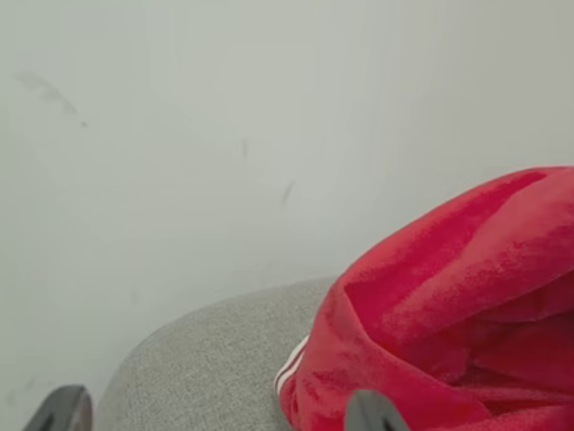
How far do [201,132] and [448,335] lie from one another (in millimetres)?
295

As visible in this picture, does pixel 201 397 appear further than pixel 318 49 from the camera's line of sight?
No

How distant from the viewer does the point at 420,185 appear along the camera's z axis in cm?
54.3

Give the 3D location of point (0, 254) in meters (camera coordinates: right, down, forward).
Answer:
(-0.202, 0.025, 0.443)

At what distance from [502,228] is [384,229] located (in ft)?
1.126

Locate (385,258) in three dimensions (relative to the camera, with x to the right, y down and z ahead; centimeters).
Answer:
(3.1, 1.4, 21.3)

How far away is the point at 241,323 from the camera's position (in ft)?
1.089

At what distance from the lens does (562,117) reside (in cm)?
56.2

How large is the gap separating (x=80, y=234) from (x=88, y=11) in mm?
143

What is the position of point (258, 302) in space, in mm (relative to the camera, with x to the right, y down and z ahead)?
(-17, 47, 355)

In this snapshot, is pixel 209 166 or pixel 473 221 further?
pixel 209 166

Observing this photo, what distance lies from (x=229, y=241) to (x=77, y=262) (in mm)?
115

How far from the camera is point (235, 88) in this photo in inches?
18.40

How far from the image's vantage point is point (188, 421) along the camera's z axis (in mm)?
267

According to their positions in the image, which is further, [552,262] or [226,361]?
[226,361]

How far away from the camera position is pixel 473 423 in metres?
0.197

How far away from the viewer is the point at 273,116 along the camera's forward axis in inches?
19.02

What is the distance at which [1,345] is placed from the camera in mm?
463

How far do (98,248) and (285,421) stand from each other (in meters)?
0.265

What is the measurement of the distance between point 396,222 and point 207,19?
215mm

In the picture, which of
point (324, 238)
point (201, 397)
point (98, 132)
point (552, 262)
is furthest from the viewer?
point (324, 238)

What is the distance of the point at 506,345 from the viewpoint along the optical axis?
218mm

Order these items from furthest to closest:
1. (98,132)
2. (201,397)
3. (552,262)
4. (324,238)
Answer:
(324,238), (98,132), (201,397), (552,262)
